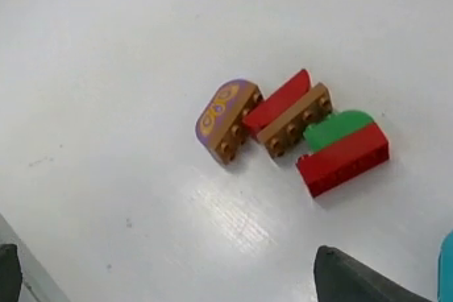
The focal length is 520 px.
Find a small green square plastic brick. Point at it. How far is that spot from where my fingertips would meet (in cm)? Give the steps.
Where the fingertips would meet: pixel (164, 259), depth ≈ 14.9 cm
Small green square plastic brick: pixel (345, 123), depth ≈ 37.2 cm
Ahead = object depth − fingertip depth = 37.2 − 14.9 = 22.3 cm
Right of the fingertips ≈ 12.1 cm
Down from the fingertips ≈ -6.9 cm
Straight-line distance = √(ahead² + right² + down²) = √(22.3² + 12.1² + (-6.9)²) = 26.3 cm
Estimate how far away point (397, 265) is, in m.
0.355
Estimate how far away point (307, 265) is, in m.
0.377
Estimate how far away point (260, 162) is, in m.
0.420
